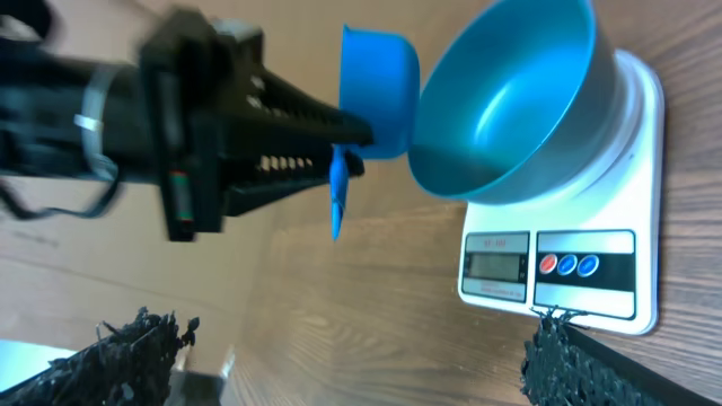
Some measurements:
1. Is the robot's tool lined up with the small blue scoop, allowing 1.5 inches of error?
A. No B. Yes
A.
2. Report the distance the small blue scoop lies ahead of the fingertips along the gripper's heading.
A. 3.5 inches B. 5.7 inches
B.
3. distance camera the white scale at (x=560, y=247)
A. 4.5 inches B. 15.8 inches C. 6.8 inches D. 10.4 inches
D.
